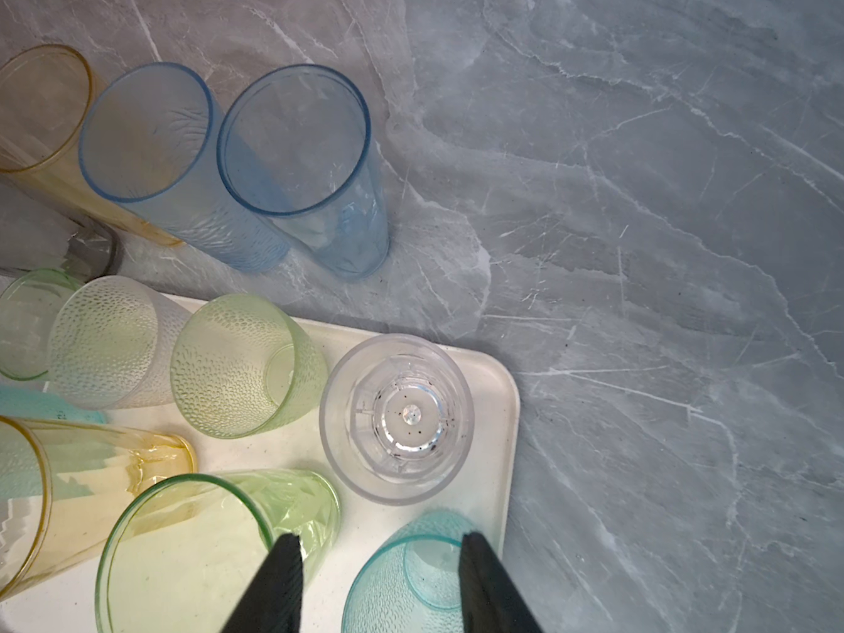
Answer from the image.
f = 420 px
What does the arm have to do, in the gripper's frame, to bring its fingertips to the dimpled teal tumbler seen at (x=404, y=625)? Right 0.3 inches / down 4.3 inches / forward 1.8 inches.
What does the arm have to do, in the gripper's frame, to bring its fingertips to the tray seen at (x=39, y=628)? Left 10.3 inches / down 10.2 inches / forward 5.0 inches.
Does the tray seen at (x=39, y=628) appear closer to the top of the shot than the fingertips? No.
